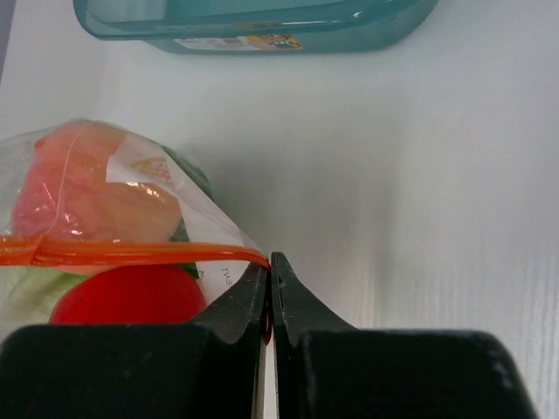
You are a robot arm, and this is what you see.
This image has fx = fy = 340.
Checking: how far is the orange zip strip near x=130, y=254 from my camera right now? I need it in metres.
about 0.126m
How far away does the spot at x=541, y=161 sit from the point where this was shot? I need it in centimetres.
about 20.8cm
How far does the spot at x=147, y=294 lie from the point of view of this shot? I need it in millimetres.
about 144mm
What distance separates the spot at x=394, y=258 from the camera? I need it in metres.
about 0.240m
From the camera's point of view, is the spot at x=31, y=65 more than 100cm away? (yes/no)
no
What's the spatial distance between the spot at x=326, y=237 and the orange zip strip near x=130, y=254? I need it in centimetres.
about 16.7cm
